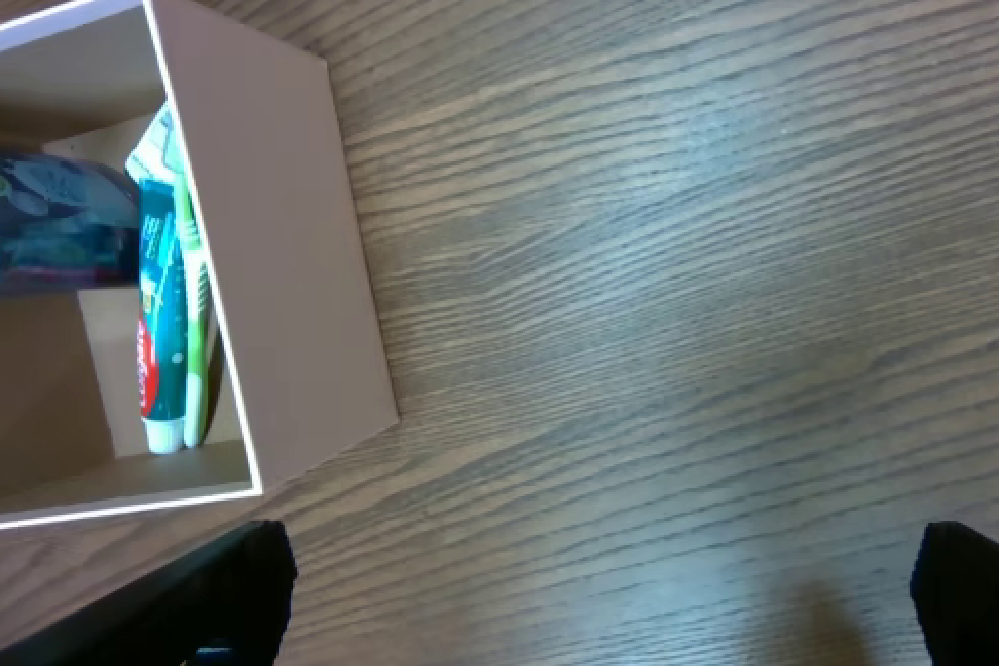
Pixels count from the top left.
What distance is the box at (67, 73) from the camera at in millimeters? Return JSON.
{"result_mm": 280}
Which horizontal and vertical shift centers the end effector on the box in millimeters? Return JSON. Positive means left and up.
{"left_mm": 229, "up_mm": 52}
